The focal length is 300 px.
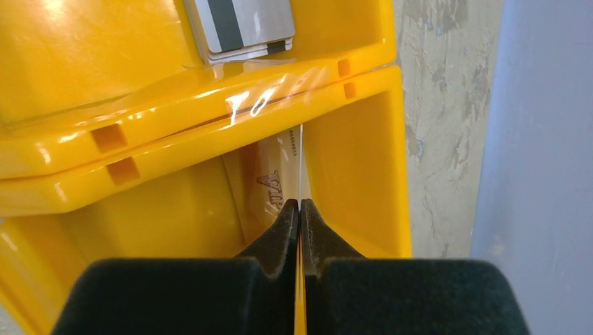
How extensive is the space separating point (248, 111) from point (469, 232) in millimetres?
407

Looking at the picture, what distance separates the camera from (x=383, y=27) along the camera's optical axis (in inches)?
5.20

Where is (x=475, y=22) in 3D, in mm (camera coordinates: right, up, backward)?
(181, 157, -314)

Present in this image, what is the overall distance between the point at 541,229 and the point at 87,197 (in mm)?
471

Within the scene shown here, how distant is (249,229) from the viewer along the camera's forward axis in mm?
196

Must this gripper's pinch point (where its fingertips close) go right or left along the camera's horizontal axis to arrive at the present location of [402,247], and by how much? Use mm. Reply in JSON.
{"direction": "right", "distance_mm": 60}

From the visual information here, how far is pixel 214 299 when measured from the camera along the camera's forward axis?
3.1 cm

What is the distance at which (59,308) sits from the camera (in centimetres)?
11.0

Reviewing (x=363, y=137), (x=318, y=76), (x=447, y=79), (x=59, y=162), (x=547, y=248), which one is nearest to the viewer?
(x=59, y=162)

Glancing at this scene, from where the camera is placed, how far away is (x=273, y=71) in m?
0.109

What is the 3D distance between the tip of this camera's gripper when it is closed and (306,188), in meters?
0.063

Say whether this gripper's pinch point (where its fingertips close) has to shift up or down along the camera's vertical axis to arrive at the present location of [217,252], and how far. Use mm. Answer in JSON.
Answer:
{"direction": "down", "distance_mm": 36}

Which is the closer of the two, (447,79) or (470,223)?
(447,79)

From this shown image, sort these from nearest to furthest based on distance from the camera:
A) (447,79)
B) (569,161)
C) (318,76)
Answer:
(318,76), (447,79), (569,161)

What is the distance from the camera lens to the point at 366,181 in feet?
0.566

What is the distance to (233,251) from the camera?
0.647 feet

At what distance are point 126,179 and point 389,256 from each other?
0.148m

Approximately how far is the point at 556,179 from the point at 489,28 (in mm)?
195

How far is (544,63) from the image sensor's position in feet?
1.144

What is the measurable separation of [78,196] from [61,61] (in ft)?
0.283

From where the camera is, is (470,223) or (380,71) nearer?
(380,71)

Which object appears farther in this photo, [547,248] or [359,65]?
[547,248]

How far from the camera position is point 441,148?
0.325m

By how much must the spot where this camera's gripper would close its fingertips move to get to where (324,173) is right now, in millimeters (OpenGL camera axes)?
(16, 15, -48)

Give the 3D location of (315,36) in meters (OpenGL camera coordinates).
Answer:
(0.007, 0.073, -0.162)

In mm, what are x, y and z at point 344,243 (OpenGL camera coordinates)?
(12, -21, -89)
